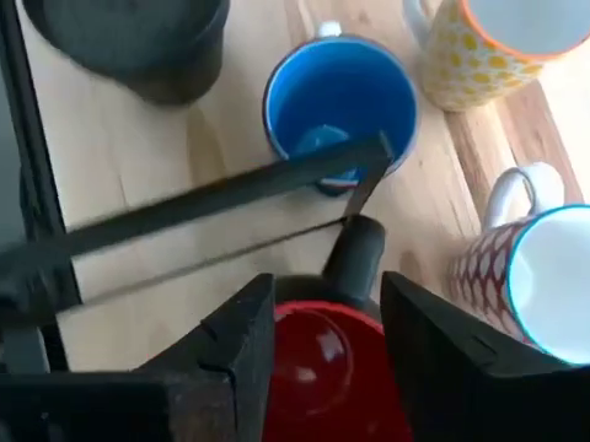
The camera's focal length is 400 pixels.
Operator: Which side edge of the image is the dark mug located at (148, 43) not nearer to than the blue-edged white mug located at (558, 275), left or right?
Robot: right
Operator: If columns are counted from the image's right edge, is the blue mug located at (339, 92)'s column number minus the dark mug located at (148, 43)'s negative or positive?
Robot: negative
Operator: Someone directly in front of the camera, looking back at it, wants to face the white handle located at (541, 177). Should they turn right or left?
Robot: left
Operator: Which way should I slide the crop box to centre the white handle, right or left?
Robot: right
